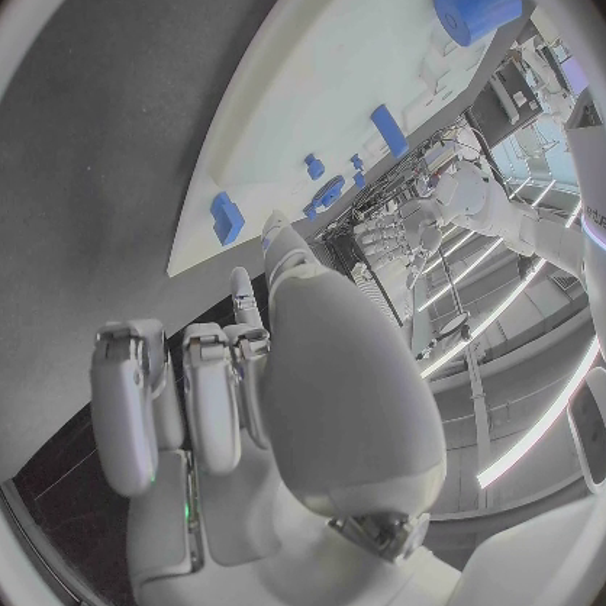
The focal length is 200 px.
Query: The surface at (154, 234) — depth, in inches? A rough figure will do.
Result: Around 5 in
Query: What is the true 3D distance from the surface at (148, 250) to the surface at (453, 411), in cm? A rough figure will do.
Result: Around 382 cm
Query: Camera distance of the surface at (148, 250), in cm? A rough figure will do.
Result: Around 12 cm
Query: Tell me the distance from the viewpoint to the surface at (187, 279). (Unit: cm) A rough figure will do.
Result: Around 23 cm
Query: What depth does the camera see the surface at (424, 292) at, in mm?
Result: Around 4646 mm
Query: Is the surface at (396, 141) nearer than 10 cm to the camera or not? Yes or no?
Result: No
